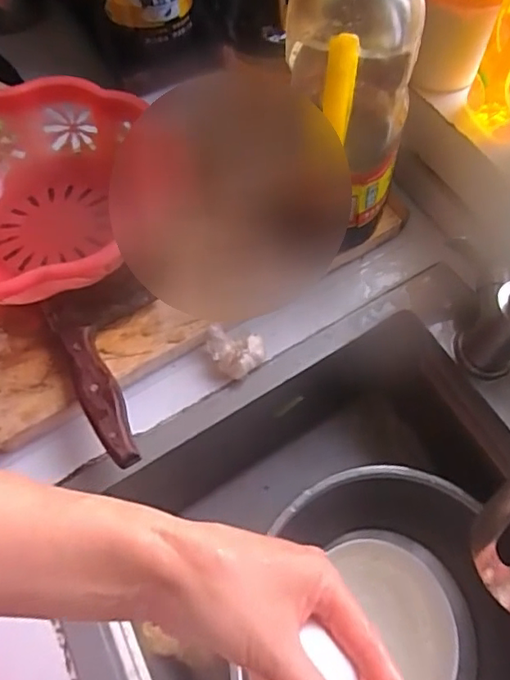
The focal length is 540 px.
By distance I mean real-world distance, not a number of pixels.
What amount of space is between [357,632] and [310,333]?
11.39 inches

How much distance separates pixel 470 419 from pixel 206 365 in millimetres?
273

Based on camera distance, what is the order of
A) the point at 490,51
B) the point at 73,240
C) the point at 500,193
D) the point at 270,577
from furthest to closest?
the point at 500,193 > the point at 73,240 > the point at 490,51 > the point at 270,577

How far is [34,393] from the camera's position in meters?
0.501

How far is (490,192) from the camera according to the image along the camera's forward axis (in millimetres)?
643

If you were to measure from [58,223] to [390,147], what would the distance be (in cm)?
34.4

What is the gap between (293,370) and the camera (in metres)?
0.526

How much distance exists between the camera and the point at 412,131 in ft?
1.954

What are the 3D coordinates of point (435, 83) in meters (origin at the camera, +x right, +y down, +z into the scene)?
(0.194, -0.273, 0.525)

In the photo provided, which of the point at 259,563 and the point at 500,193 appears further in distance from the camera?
the point at 500,193

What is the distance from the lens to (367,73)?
1.564 ft

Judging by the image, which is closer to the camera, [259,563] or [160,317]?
[259,563]

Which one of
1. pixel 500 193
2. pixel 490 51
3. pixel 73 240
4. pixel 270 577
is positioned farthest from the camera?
pixel 500 193

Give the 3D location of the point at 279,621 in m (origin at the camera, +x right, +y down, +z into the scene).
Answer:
(0.013, 0.127, 0.282)

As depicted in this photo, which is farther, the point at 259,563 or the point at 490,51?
the point at 490,51

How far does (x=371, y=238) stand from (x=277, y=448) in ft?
0.907

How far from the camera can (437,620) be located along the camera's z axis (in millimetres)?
553

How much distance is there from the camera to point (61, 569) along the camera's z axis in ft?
0.960

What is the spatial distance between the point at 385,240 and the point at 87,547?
0.427 meters

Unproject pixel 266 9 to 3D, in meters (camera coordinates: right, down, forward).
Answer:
(0.011, -0.342, 0.507)

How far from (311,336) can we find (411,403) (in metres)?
0.266

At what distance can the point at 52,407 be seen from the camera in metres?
0.494

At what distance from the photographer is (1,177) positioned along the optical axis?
58.3 centimetres
